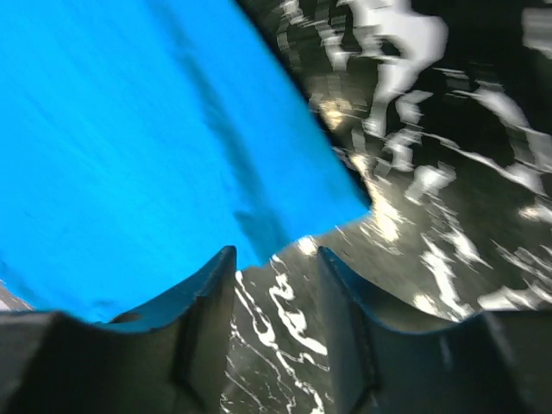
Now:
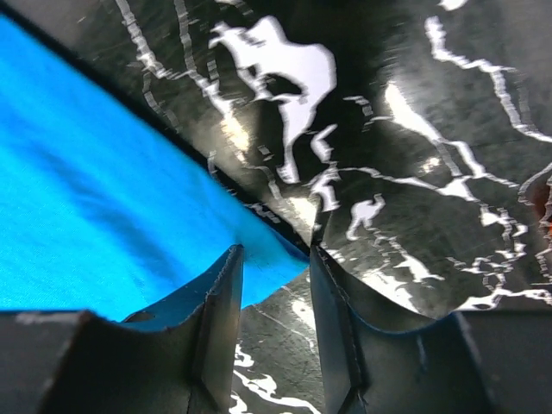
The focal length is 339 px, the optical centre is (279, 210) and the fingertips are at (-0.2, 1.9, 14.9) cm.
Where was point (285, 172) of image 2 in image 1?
[367, 124]
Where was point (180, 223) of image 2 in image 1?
[271, 146]
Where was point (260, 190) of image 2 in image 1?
[345, 136]
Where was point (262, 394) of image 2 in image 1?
[291, 329]
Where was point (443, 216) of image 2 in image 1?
[501, 200]
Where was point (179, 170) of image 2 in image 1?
[287, 101]
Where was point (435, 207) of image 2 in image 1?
[497, 191]
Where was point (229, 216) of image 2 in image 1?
[315, 152]
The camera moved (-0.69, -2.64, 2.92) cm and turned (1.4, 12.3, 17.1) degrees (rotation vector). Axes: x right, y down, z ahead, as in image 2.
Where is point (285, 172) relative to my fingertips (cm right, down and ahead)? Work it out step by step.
In image 1: (367, 124)
Lens distortion: small
Corrected for the turn = (367, 124) rotated by (-1.4, -12.3, -17.1) degrees = (266, 124)
Disparity in y = 124 - 172 = -48 px
Pixels from centre = 124 - 210 = -86 px
Depth = (focal length * move down - pixels from centre * move ahead) / disparity = (339 * (-2.64) - (-86) * 2.92) / (-48) = (-894.96 - (-251.12)) / (-48) = -643.84 / (-48) = 13.4 cm
Right of the camera = (x - centre x) * depth / focal length = (285 - 279) * 13.4 / 339 = 0.2 cm
Down from the camera = (y - centre y) * depth / focal length = (172 - 210) * 13.4 / 339 = -1.5 cm
Offset = (right, down, depth) - fingertips = (0.2, -1.5, 13.4) - (-0.2, 1.9, 14.9) = (0.4, -3.4, -1.5) cm
If I closed now, would that point be between the fingertips? no
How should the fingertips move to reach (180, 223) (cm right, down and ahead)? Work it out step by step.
In image 1: (271, 146)
Lens distortion: small
Corrected for the turn = (271, 146) rotated by (-1.4, -12.3, -17.1) degrees = (180, 169)
Disparity in y = 169 - 223 = -54 px
Pixels from centre = 169 - 210 = -41 px
Depth = (focal length * move down - pixels from centre * move ahead) / disparity = (339 * (-2.64) - (-41) * 2.92) / (-54) = (-894.96 - (-119.72)) / (-54) = -775.24 / (-54) = 14.4 cm
Right of the camera = (x - centre x) * depth / focal length = (180 - 279) * 14.4 / 339 = -4.2 cm
Down from the camera = (y - centre y) * depth / focal length = (223 - 210) * 14.4 / 339 = 0.6 cm
Offset = (right, down, depth) - fingertips = (-4.2, 0.6, 14.4) - (-0.2, 1.9, 14.9) = (-4.0, -1.3, -0.5) cm
If I closed now, would that point be between the fingertips? maybe
